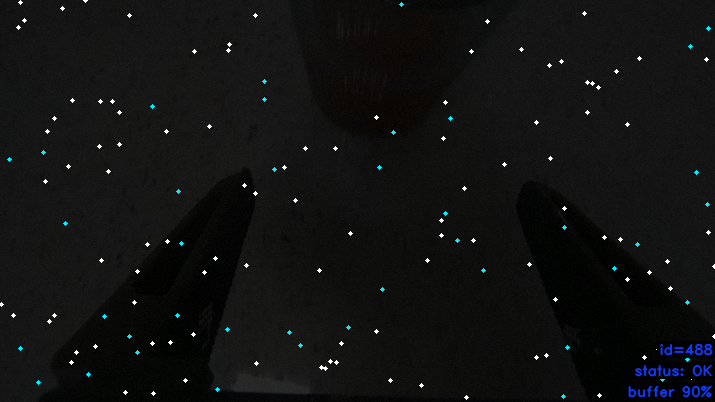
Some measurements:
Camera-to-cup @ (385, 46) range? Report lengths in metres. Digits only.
0.112

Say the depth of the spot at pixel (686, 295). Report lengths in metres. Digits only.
0.189

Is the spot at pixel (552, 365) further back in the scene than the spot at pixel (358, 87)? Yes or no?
Yes.

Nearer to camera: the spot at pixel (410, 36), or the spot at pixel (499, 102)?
spot at pixel (410, 36)

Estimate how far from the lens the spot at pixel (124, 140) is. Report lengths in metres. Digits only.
0.184

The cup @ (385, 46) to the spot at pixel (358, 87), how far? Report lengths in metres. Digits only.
0.031

